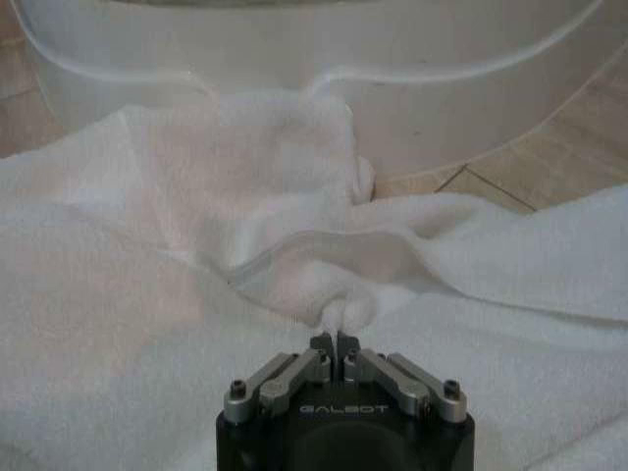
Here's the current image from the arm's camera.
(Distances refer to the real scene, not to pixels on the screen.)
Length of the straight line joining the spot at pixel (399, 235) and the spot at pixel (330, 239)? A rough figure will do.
0.06 m

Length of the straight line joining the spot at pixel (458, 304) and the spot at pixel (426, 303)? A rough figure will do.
0.03 m

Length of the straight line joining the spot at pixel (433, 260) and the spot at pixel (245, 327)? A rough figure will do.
0.17 m

